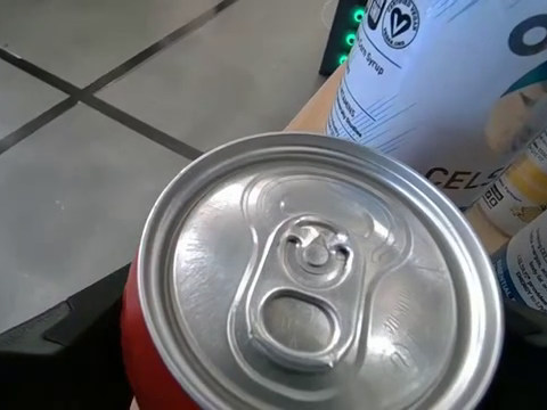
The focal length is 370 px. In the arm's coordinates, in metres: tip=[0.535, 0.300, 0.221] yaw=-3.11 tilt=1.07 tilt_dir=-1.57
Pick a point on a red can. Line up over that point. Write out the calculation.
Red can: at (310, 273)
Spot straight below the gripper: (272, 272)
Error right in the picture ≈ -0.001 m
Error up in the picture ≈ -0.026 m
Picture right, in the arm's axes = (cos(yaw), sin(yaw)) = (cos(-3.11), sin(-3.11)) = (-1.000, -0.032)
Picture up, in the arm's axes = (-sin(yaw), cos(yaw)) = (0.032, -1.000)
Move = error right × picture right + error up × picture up = -0.001 × (-1.000, -0.032) + (-0.026) × (0.032, -1.000) = (0.000, 0.026) m
Target = tip + move = (0.535, 0.300) + (0.000, 0.026) = (0.535, 0.326) m
Length of the move = √(0.000² + 0.026²) = 0.026 m
Lined up to begin with (within 0.02 m)? 0.026 ≥ 0.02, so no
